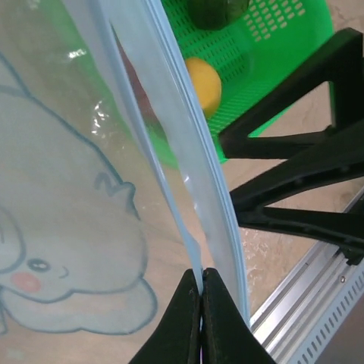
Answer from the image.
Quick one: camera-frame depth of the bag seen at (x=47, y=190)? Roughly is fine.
Close to 0.27 meters.
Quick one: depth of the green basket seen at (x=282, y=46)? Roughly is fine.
Close to 0.34 meters.
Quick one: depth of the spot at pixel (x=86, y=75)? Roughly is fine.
Close to 0.27 meters.
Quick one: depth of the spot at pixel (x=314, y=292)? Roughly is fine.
Close to 0.41 meters.
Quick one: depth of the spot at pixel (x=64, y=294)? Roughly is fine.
Close to 0.27 meters.
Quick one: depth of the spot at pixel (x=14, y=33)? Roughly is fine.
Close to 0.25 meters.
